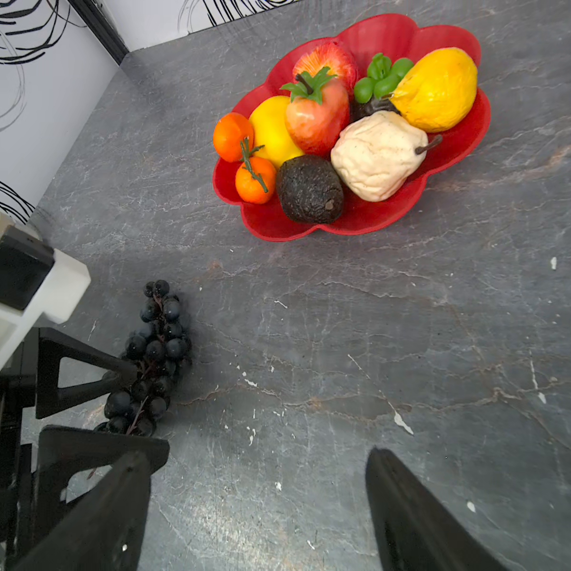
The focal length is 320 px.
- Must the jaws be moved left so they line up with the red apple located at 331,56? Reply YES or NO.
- NO
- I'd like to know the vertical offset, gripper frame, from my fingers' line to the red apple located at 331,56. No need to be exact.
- Up by 131 millimeters
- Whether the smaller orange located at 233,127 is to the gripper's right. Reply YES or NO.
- NO
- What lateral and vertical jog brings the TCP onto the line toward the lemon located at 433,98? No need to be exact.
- Right by 135 millimeters, up by 96 millimeters
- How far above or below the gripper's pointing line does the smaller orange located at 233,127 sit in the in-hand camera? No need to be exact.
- Up by 74 millimeters
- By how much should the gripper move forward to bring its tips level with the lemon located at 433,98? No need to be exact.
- About 207 millimeters
